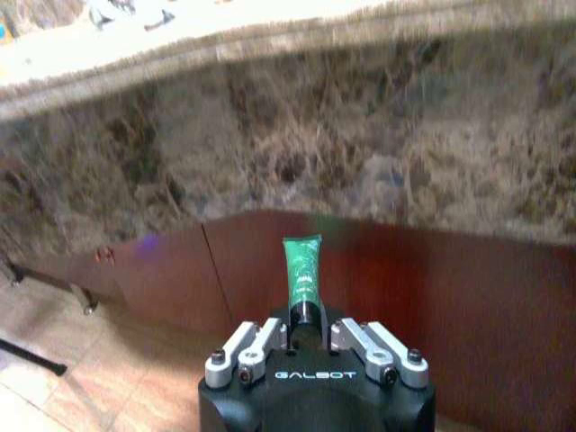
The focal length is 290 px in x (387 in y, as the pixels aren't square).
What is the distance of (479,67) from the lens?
0.918 ft

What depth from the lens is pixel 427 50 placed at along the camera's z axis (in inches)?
11.42

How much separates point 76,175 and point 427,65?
46.6 centimetres

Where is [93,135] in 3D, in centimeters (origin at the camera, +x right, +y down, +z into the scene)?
(-26.5, -8.7, 39.0)

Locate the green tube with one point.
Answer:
(303,274)

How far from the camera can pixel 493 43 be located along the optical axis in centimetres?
26.8

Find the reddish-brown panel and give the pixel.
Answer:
(450, 305)

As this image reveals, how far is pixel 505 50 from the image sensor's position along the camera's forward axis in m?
0.27

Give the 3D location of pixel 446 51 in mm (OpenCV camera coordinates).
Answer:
(153, -125, 284)

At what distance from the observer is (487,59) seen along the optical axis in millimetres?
275

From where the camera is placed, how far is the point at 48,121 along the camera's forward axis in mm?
380

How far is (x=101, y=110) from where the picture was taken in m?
0.38

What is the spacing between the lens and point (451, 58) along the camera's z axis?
0.28 meters
